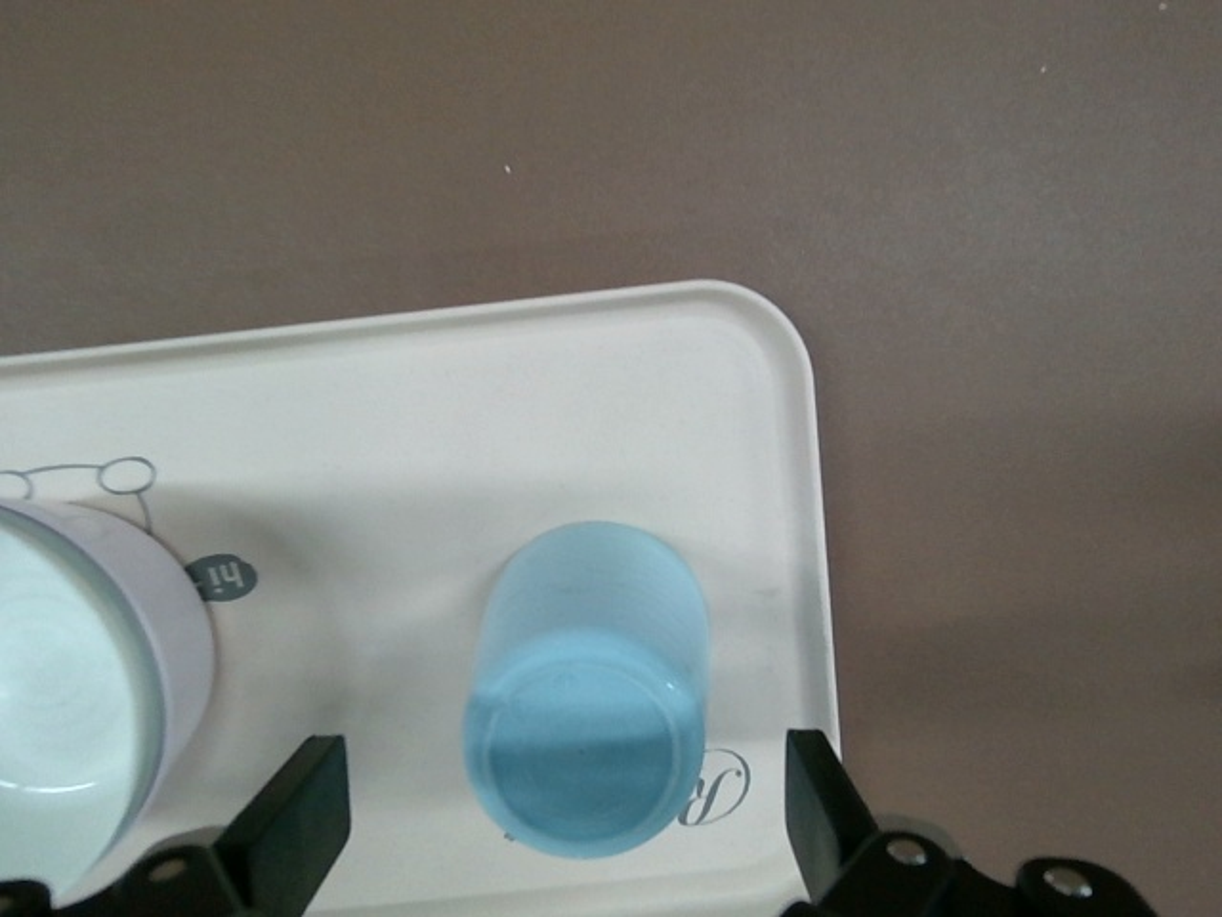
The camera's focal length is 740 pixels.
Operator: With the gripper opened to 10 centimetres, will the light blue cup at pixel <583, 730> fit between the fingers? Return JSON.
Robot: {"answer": true}
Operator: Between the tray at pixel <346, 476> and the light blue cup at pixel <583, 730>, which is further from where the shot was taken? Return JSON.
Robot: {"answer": "tray"}
